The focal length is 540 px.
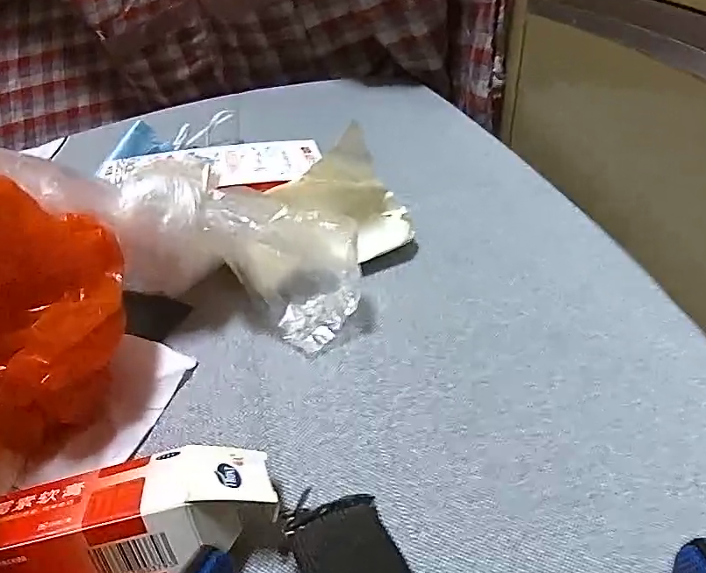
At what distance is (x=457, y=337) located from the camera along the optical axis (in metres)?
0.224

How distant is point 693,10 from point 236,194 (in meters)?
0.250

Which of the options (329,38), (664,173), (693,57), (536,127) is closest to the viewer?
(693,57)

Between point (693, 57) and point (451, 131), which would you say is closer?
point (693, 57)

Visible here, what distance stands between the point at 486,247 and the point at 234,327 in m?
0.135

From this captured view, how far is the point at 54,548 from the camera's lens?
11.2 centimetres

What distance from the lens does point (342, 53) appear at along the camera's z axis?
611mm

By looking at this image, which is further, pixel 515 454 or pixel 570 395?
pixel 570 395

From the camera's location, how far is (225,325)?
241mm

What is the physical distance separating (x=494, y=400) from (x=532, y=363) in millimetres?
27

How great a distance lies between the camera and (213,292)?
0.260 metres

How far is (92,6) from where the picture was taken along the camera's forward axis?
23.35 inches

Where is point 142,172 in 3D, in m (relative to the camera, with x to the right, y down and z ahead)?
(-0.086, -0.049, 0.207)

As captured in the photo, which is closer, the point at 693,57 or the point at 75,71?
the point at 693,57

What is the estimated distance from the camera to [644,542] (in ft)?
0.456

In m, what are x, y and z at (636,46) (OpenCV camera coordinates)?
(0.159, -0.155, 0.273)

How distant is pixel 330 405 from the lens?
19.8cm

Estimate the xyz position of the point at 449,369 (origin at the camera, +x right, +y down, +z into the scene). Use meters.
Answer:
(0.038, 0.033, 0.209)

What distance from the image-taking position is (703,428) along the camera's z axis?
17.4cm

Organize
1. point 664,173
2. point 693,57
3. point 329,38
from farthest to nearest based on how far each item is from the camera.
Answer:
point 329,38 > point 664,173 > point 693,57

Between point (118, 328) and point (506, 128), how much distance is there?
0.396 m

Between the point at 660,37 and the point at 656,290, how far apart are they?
0.150 m

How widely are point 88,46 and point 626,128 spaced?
70.7 centimetres
